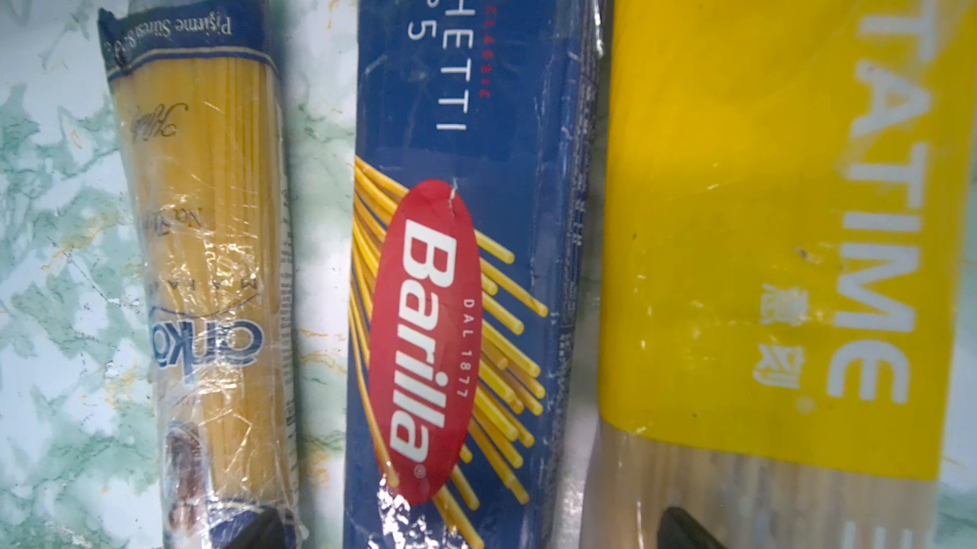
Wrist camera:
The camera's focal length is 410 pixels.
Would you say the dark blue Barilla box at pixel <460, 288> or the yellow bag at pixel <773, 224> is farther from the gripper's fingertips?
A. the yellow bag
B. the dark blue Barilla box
A

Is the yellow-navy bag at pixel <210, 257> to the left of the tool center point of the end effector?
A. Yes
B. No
A

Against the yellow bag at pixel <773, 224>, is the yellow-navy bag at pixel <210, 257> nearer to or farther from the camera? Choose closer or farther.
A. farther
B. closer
A

